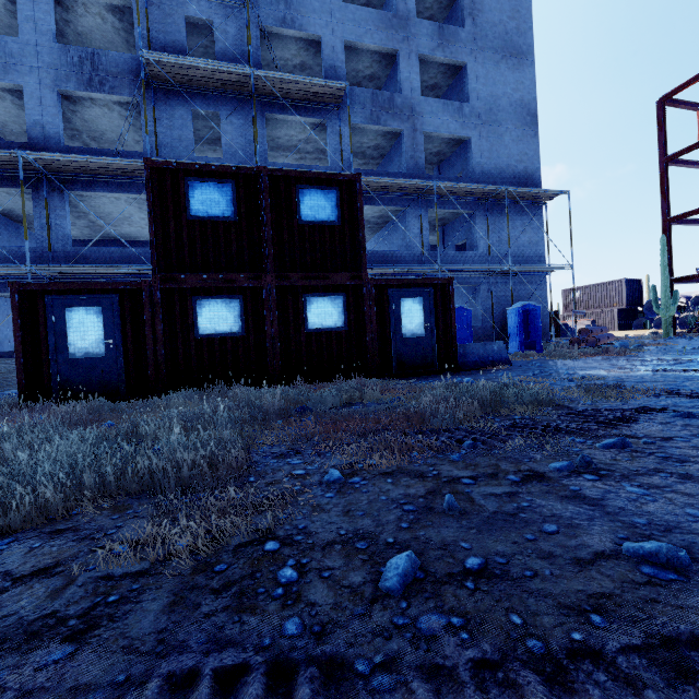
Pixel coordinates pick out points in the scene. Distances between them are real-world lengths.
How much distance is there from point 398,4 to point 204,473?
24.1 metres

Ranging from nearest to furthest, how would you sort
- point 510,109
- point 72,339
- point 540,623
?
point 540,623 → point 72,339 → point 510,109

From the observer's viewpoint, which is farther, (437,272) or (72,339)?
(437,272)

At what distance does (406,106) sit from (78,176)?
50.4ft

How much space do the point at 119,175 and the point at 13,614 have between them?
17.4 m

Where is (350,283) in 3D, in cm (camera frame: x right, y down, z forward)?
(1, -166, 876)

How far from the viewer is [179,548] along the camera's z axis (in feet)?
5.76

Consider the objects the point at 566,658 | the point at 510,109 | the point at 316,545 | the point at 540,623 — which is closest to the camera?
the point at 566,658

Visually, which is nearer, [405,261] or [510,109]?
[405,261]

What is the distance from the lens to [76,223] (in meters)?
18.4

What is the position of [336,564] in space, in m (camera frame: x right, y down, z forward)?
(-0.06, 0.97, 1.58)

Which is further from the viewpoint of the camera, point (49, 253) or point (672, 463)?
point (49, 253)

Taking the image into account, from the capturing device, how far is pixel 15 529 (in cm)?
211

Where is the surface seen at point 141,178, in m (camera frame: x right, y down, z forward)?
(-8.56, -7.03, 14.38)

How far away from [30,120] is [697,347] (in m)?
26.4

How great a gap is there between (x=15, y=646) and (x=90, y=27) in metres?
24.2

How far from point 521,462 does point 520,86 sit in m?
24.8

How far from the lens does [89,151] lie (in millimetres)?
14078

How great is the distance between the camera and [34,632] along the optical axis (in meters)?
1.29

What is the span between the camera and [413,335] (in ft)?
30.4

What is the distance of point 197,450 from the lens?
9.91 ft

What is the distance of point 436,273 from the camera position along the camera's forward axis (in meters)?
18.1

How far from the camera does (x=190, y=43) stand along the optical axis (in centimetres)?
1719
